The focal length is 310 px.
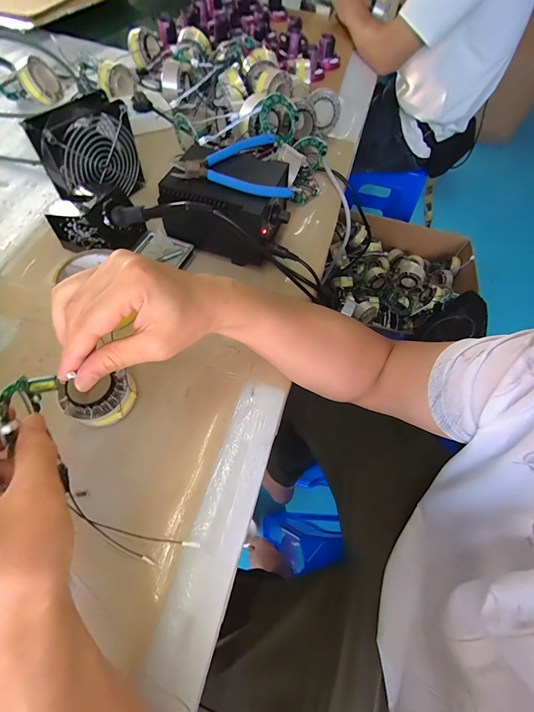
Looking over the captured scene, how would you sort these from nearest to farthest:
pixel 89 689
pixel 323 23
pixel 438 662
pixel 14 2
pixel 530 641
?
pixel 89 689, pixel 530 641, pixel 438 662, pixel 323 23, pixel 14 2

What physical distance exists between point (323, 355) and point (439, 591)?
279 mm

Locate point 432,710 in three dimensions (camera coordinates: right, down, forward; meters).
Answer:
(0.145, 0.310, 0.271)

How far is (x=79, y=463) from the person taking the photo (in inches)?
11.57

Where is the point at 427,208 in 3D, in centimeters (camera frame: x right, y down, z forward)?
(86.8, -79.5, 167.5)

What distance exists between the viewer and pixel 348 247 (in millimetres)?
973

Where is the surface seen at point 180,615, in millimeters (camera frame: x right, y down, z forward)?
(-70, 212, 254)

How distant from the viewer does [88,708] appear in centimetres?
16.9

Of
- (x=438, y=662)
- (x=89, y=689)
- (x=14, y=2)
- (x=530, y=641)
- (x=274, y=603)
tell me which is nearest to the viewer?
(x=89, y=689)

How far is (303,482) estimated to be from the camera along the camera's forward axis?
1031 millimetres

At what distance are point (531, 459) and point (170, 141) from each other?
649 millimetres

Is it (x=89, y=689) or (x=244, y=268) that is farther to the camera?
(x=244, y=268)

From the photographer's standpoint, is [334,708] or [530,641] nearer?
[530,641]

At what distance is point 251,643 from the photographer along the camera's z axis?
339 millimetres

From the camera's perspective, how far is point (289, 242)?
46.9 centimetres

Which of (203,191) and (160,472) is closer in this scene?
(160,472)

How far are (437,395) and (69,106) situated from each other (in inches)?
21.29

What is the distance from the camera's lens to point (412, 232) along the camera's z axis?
1013 mm

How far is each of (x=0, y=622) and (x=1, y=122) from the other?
0.753m

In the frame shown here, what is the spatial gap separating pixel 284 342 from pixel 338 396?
0.374ft

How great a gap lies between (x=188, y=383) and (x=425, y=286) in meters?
0.826

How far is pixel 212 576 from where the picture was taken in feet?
0.891

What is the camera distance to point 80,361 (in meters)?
0.226
